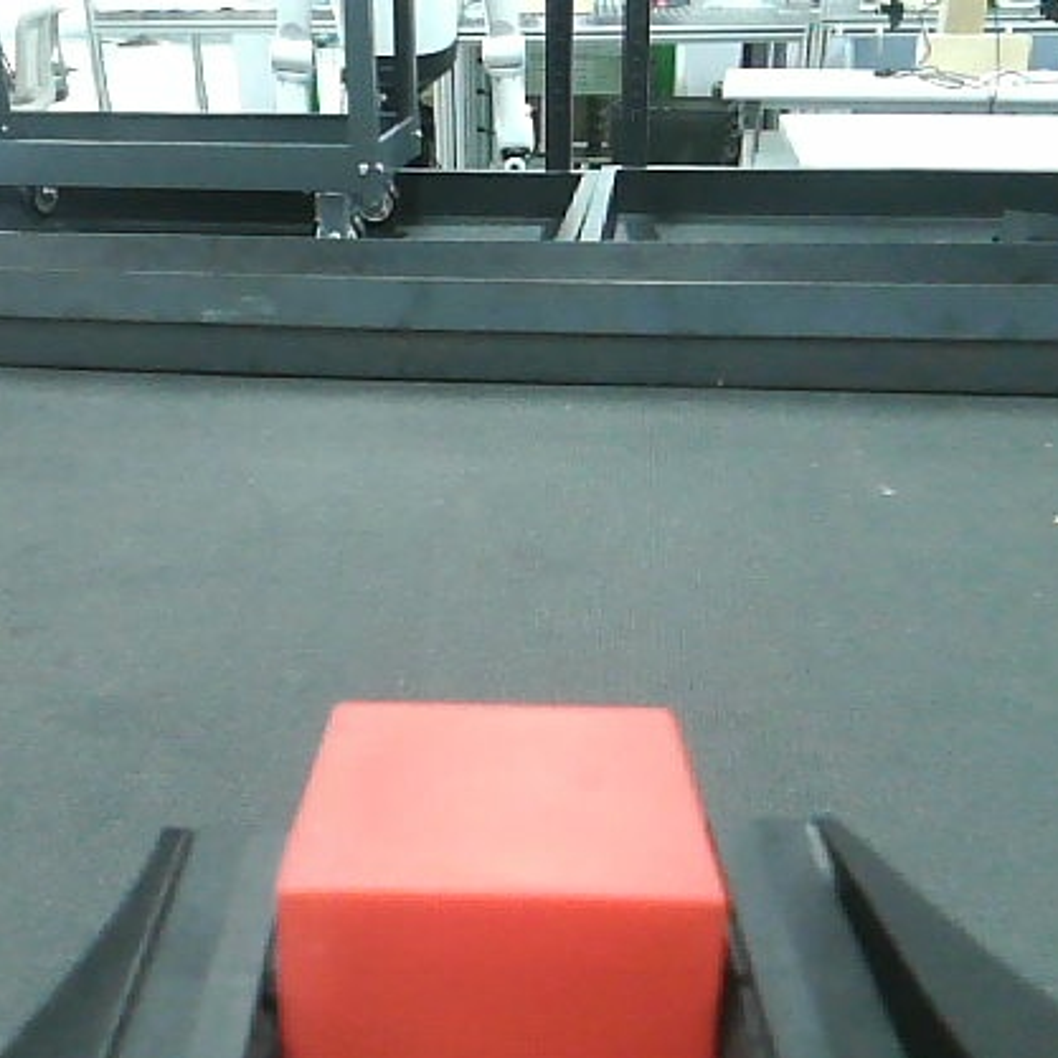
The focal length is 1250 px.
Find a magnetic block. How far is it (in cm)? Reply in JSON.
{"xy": [503, 975], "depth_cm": 9.2}
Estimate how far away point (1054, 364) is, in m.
0.86
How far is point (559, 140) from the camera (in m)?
1.89
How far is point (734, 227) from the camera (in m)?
1.63
